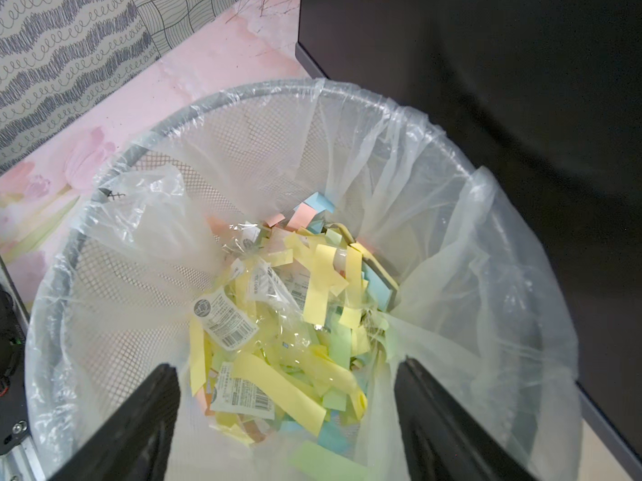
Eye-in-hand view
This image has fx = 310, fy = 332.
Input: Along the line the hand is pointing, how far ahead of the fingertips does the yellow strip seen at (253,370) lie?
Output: 10 cm
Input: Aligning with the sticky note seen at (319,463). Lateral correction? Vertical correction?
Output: Right 2 cm, then down 12 cm
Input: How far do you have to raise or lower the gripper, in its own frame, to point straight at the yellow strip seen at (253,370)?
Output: Down 13 cm
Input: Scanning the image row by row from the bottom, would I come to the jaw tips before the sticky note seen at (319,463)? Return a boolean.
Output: False
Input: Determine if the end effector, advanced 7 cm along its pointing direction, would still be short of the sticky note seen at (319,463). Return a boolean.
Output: False
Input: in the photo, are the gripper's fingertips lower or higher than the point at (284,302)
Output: Lower
